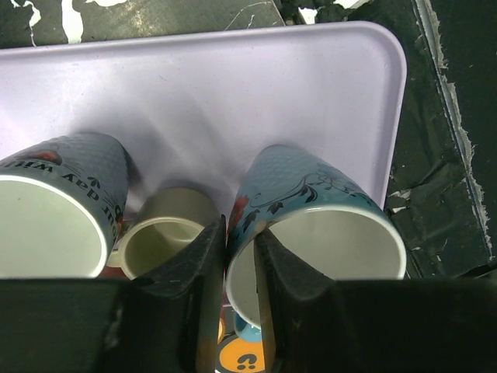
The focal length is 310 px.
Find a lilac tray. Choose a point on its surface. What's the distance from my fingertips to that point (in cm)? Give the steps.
Where the fingertips would meet: pixel (239, 227), depth ≈ 14.9 cm
Lilac tray: pixel (194, 104), depth ≈ 19.9 cm
Forward = object depth - fingertip depth = 19.9 - 14.9 = 5.0 cm
Right of the fingertips ≈ -3.0 cm
Down from the fingertips ≈ -7.4 cm
Straight-line distance = √(forward² + right² + down²) = √(5.0² + (-3.0)² + (-7.4)²) = 9.4 cm
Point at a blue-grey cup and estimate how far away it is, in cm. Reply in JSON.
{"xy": [283, 176], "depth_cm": 14.2}
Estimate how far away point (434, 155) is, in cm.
23.0
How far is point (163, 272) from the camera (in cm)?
8.2
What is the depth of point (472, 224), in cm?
26.5
